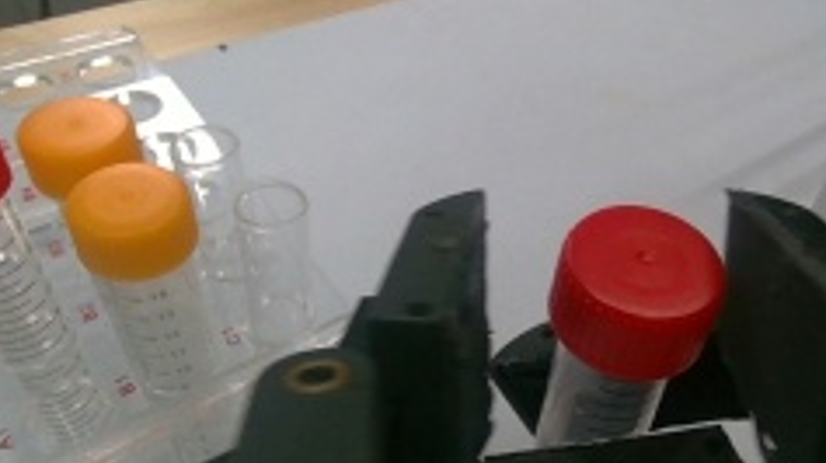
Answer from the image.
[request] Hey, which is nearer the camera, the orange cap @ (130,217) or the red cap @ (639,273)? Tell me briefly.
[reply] The red cap, by the look of it.
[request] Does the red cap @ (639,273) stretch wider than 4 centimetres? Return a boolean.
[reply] false
